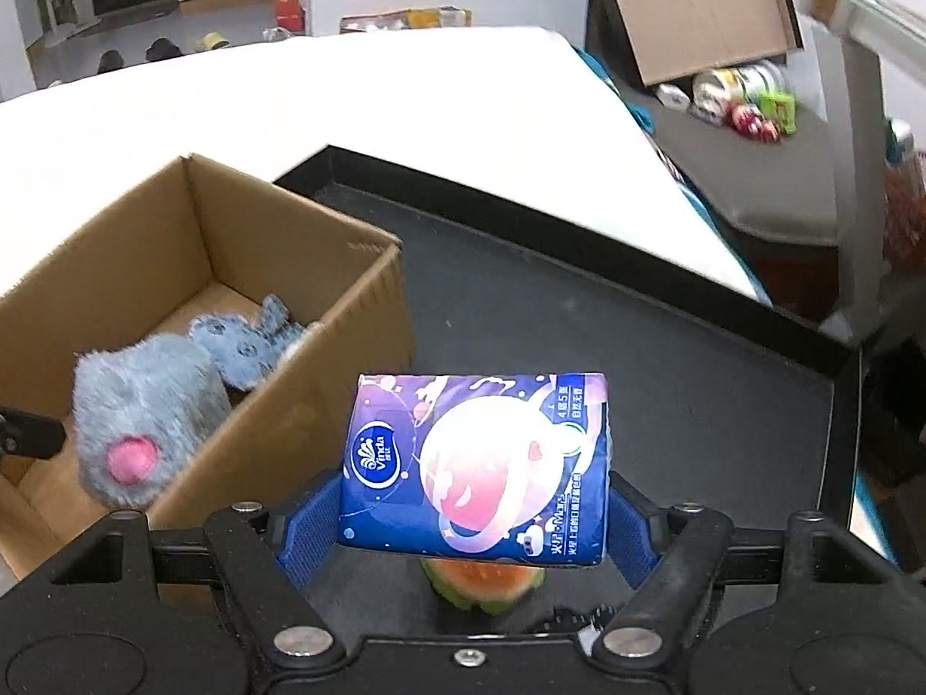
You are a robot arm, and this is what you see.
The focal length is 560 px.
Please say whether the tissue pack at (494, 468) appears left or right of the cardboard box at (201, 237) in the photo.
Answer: right
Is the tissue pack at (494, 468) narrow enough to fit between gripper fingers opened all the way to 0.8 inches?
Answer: no
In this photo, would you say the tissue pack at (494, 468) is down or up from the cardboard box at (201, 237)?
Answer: down
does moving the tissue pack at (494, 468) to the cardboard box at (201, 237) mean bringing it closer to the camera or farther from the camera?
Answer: farther
